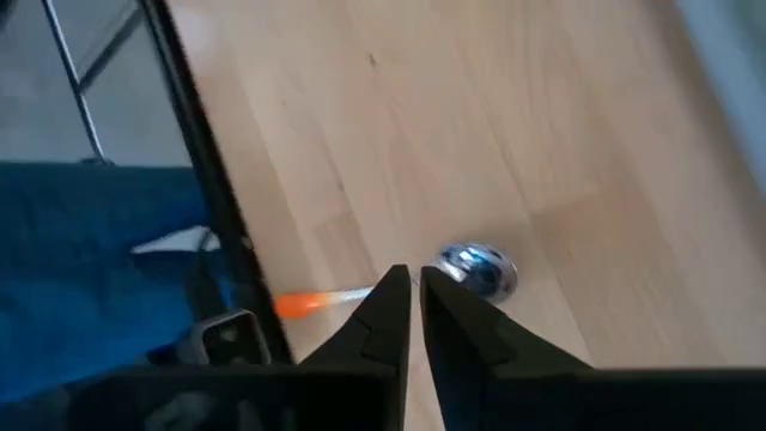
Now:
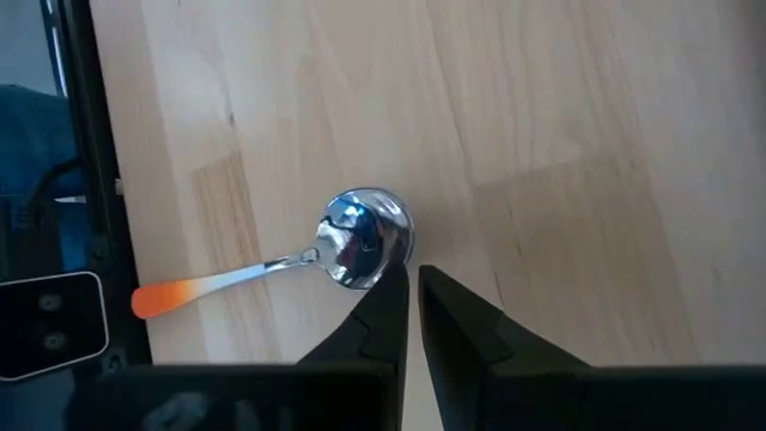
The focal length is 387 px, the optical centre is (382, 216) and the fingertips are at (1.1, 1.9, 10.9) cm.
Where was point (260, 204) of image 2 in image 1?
[374, 245]
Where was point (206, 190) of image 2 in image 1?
[328, 240]
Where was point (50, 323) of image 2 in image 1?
[233, 349]
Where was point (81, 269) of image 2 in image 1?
[239, 309]
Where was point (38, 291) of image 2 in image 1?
[220, 328]
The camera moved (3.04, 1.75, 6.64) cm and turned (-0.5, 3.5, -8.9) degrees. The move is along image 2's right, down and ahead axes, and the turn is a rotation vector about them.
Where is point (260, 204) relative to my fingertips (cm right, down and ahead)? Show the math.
Same point in image 1: (374, 245)
Lens distortion: small
Without the rotation = (374, 245) rotated by (0.5, -3.5, 8.9) degrees = (346, 238)
Shift in x = 346 - 260 = 86 px
Pixels from centre = 346 - 382 = -36 px
Depth = (focal length * move right - pixels from centre * move ahead) / shift = (387 * 3.04 - (-36) * 6.64) / 86 = (1176.48 - (-239.04)) / 86 = 1415.52 / 86 = 16.5 cm
Right of the camera = (x - centre x) * depth / focal length = (260 - 382) * 16.5 / 387 = -5.2 cm
Down from the camera = (y - centre y) * depth / focal length = (204 - 216) * 16.5 / 387 = -0.5 cm
Offset = (right, down, depth) - fingertips = (-5.2, -0.5, 16.5) - (1.1, 1.9, 10.9) = (-6.3, -2.4, 5.6) cm
Between the fingers? no
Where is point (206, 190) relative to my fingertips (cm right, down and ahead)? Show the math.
Same point in image 1: (328, 240)
Lens distortion: small
Without the rotation = (328, 240) rotated by (0.5, -3.5, 8.9) degrees = (301, 226)
Shift in x = 301 - 206 = 95 px
Pixels from centre = 301 - 382 = -81 px
Depth = (focal length * move right - pixels from centre * move ahead) / shift = (387 * 3.04 - (-81) * 6.64) / 95 = (1176.48 - (-537.84)) / 95 = 1714.32 / 95 = 18.0 cm
Right of the camera = (x - centre x) * depth / focal length = (206 - 382) * 18.0 / 387 = -8.2 cm
Down from the camera = (y - centre y) * depth / focal length = (190 - 216) * 18.0 / 387 = -1.2 cm
Offset = (right, down, depth) - fingertips = (-8.2, -1.2, 18.0) - (1.1, 1.9, 10.9) = (-9.3, -3.1, 7.1) cm
Between the fingers? no
